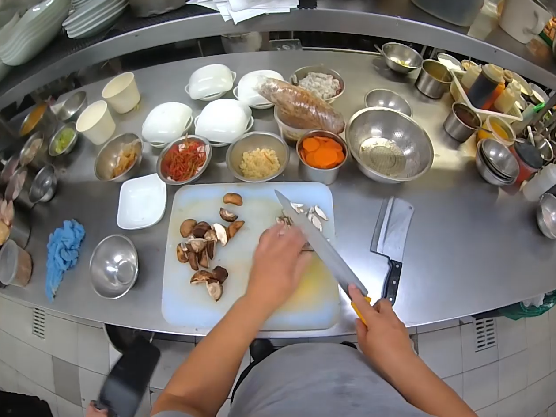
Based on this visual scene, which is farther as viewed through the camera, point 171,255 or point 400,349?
point 171,255

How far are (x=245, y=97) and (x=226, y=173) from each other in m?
0.235

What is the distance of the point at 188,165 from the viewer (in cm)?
70.0

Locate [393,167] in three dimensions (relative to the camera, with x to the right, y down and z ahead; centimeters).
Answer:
(31.0, -11.3, 68.6)

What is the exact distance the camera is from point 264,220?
61.9cm

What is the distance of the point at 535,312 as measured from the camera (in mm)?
803

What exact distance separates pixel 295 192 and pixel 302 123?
18.4 centimetres

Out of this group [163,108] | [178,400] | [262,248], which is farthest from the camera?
[163,108]

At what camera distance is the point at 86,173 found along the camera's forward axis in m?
0.804

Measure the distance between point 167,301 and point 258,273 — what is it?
0.913 feet

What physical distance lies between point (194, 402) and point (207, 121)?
671 millimetres

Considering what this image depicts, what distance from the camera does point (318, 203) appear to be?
2.066ft

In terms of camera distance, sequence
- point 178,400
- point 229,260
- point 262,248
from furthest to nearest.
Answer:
point 229,260 > point 262,248 > point 178,400

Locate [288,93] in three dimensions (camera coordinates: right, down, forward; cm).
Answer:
(2.1, -29.3, 64.9)

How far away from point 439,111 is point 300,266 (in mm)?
858

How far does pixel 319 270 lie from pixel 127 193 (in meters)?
0.542

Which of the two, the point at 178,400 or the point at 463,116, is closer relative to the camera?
the point at 178,400

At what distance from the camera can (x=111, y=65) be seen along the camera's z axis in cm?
174.2

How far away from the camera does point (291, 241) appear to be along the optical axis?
1.518 ft

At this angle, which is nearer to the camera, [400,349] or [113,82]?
[400,349]

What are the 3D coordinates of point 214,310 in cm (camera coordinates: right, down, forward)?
(-14.1, 21.8, 55.2)

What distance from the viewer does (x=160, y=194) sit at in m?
0.666

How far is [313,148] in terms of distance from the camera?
659 mm
